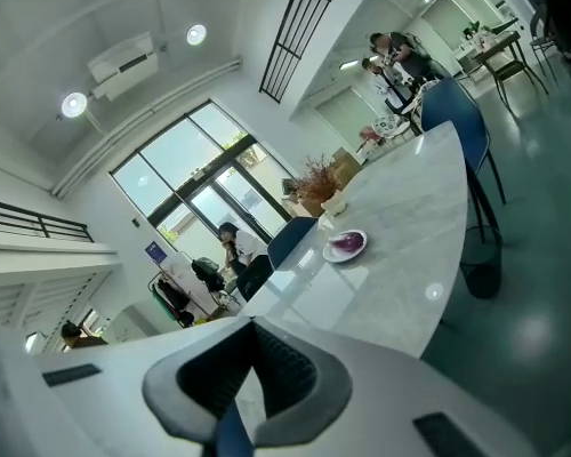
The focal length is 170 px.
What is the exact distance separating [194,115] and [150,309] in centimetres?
509.8

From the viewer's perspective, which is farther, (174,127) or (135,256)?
(174,127)

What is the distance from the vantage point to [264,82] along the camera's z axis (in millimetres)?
4098

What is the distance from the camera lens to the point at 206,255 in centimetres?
366.6

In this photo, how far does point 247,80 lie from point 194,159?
10.149ft

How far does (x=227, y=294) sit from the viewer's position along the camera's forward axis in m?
3.00

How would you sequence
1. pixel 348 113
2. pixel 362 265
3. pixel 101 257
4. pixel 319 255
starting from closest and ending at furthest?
pixel 362 265 → pixel 319 255 → pixel 101 257 → pixel 348 113

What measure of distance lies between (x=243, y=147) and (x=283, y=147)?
3.442ft

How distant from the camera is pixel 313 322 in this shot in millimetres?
361

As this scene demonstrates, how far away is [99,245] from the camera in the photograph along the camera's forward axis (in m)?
2.24

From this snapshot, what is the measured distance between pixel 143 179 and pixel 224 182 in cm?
205.0

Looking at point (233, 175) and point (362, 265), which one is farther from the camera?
point (233, 175)

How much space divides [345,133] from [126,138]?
6149 mm

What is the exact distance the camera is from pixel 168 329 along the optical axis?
9.209ft

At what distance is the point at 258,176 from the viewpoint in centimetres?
437.1

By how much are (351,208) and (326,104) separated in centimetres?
592.8

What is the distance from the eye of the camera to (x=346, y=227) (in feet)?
2.04

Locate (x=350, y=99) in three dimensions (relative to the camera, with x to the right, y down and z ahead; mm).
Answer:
(2471, -4635, 5480)

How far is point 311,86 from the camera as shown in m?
3.57

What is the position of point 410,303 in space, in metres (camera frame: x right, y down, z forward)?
(0.199, 0.113, 0.236)

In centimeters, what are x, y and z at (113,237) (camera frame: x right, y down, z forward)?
(-369.9, 15.3, 267.1)

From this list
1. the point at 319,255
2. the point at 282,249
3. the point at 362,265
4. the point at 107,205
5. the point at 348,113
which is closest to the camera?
the point at 362,265

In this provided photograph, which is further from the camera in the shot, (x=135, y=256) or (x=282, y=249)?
(x=135, y=256)
